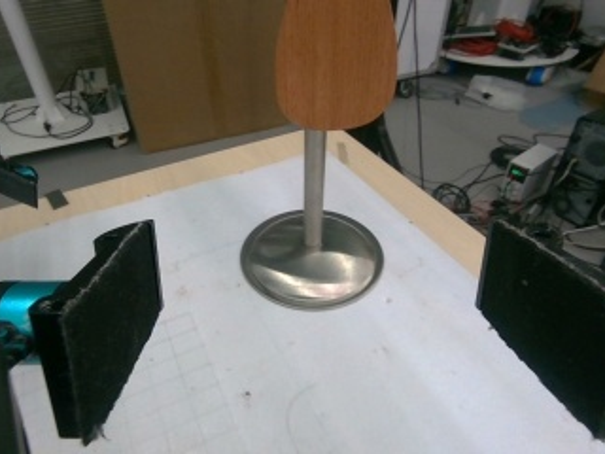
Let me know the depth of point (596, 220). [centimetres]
146.3 cm

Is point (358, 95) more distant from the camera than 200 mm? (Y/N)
Y

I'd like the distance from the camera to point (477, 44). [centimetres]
250.1 cm

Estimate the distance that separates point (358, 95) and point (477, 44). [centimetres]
264.4 cm

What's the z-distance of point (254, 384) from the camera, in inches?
12.6 in

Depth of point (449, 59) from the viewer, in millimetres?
2578 mm

